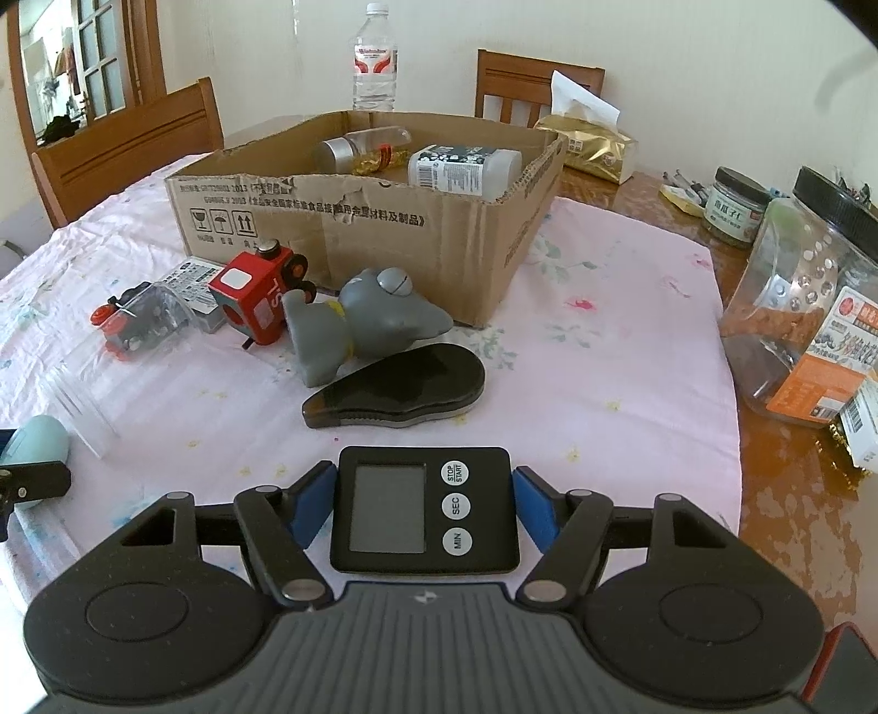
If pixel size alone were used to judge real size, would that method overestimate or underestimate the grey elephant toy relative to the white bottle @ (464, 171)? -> Overestimate.
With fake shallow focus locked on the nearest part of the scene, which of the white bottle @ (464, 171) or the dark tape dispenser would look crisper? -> The dark tape dispenser.
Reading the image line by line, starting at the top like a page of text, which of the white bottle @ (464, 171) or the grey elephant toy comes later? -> The grey elephant toy.
